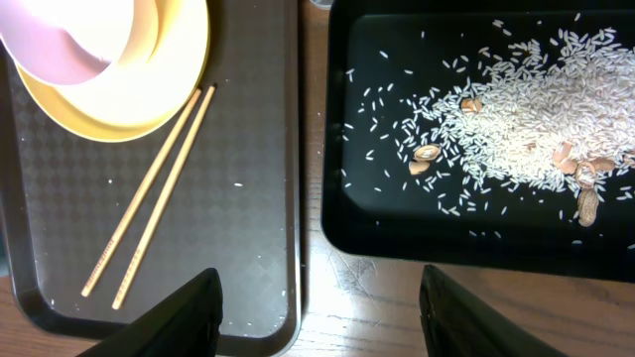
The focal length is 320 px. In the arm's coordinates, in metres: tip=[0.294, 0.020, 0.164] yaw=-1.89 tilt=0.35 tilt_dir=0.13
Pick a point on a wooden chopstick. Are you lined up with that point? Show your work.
Wooden chopstick: pixel (166, 148)
Going straight down, the gripper lands at: (349, 196)
Error right in the picture ~ -0.163 m
Error up in the picture ~ 0.039 m
Picture right, in the arm's axes = (cos(yaw), sin(yaw)) = (cos(-1.89), sin(-1.89)) = (-0.314, -0.949)
Picture up, in the arm's axes = (-sin(yaw), cos(yaw)) = (0.949, -0.314)
Move = error right * picture right + error up * picture up = -0.163 * (-0.314, -0.949) + 0.039 * (0.949, -0.314) = (0.088, 0.142) m
Goal = tip + move = (0.294, 0.020) + (0.088, 0.142) = (0.382, 0.162) m
Distance to move = sqrt(0.088**2 + 0.142**2) = 0.167 m
Lined up (within 0.02 m)? 0.167 >= 0.02, so no
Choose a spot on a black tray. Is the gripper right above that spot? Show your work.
Black tray: pixel (387, 223)
Going straight down, the gripper lands at: (349, 196)
Error right in the picture ~ 0.032 m
Error up in the picture ~ -0.022 m
Picture right, in the arm's axes = (cos(yaw), sin(yaw)) = (cos(-1.89), sin(-1.89)) = (-0.314, -0.949)
Picture up, in the arm's axes = (-sin(yaw), cos(yaw)) = (0.949, -0.314)
Move = error right * picture right + error up * picture up = 0.032 * (-0.314, -0.949) + (-0.022) * (0.949, -0.314) = (-0.031, -0.023) m
Goal = tip + move = (0.294, 0.020) + (-0.031, -0.023) = (0.263, -0.003) m
Distance to move = sqrt((-0.031)**2 + (-0.023)**2) = 0.039 m
Lined up (within 0.02 m)? 0.039 >= 0.02, so no
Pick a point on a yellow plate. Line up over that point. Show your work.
Yellow plate: pixel (111, 109)
Going straight down, the gripper lands at: (349, 196)
Error right in the picture ~ -0.214 m
Error up in the picture ~ 0.073 m
Picture right, in the arm's axes = (cos(yaw), sin(yaw)) = (cos(-1.89), sin(-1.89)) = (-0.314, -0.949)
Picture up, in the arm's axes = (-sin(yaw), cos(yaw)) = (0.949, -0.314)
Move = error right * picture right + error up * picture up = -0.214 * (-0.314, -0.949) + 0.073 * (0.949, -0.314) = (0.136, 0.180) m
Goal = tip + move = (0.294, 0.020) + (0.136, 0.180) = (0.430, 0.200) m
Distance to move = sqrt(0.136**2 + 0.180**2) = 0.226 m
Lined up to begin with (within 0.02 m)? 0.226 >= 0.02, so no
